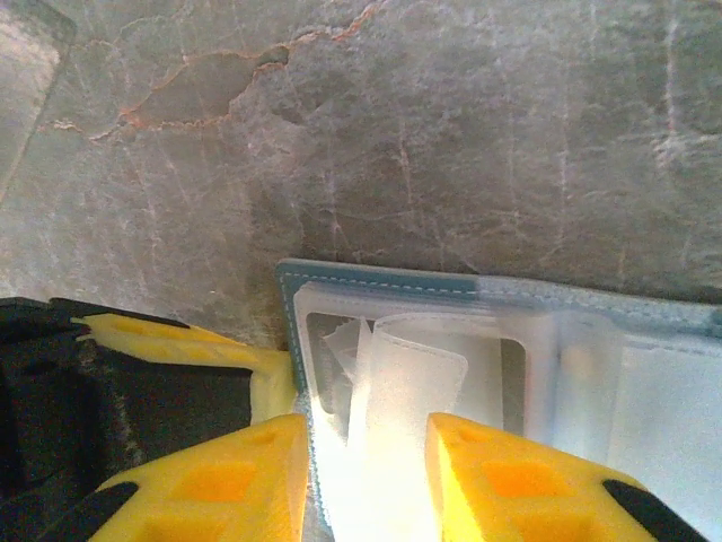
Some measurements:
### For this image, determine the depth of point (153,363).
9.4 centimetres or so.

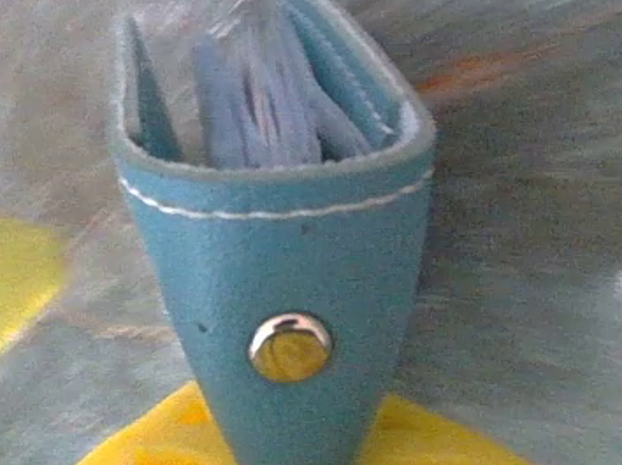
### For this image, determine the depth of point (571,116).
10.5 centimetres or so.

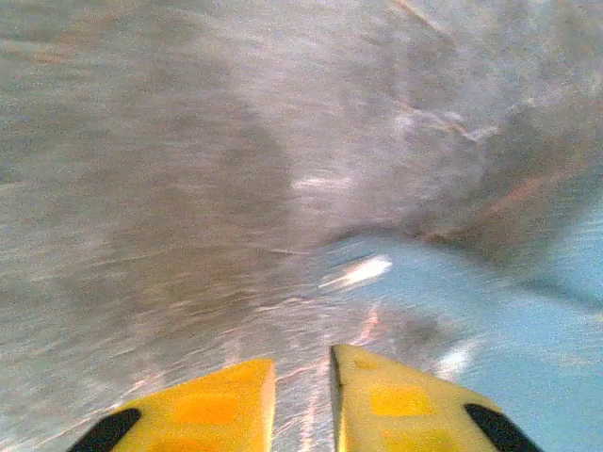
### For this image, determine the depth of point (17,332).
8.1 centimetres or so.

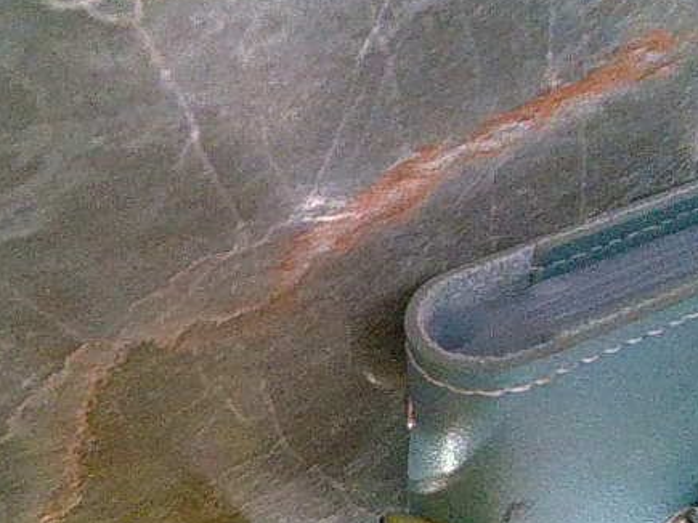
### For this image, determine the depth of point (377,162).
6.6 centimetres or so.

